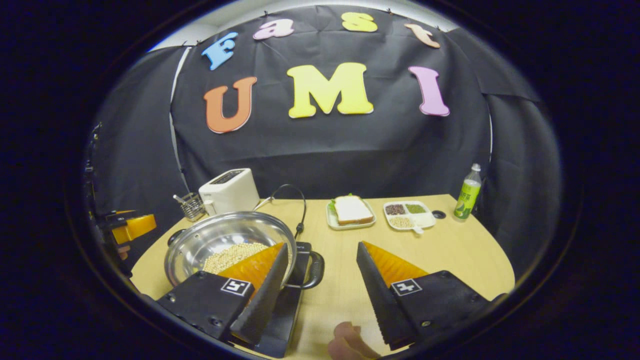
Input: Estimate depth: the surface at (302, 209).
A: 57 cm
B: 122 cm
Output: A
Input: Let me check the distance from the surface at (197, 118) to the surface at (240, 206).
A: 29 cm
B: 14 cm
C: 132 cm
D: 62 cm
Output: D
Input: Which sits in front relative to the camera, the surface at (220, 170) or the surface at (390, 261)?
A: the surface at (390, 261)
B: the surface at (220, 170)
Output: A
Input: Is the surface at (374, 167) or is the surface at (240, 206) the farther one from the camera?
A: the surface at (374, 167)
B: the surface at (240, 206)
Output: A
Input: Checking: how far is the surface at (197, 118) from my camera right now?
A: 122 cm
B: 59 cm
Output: B
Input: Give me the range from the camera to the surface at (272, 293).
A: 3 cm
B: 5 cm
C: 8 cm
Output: C
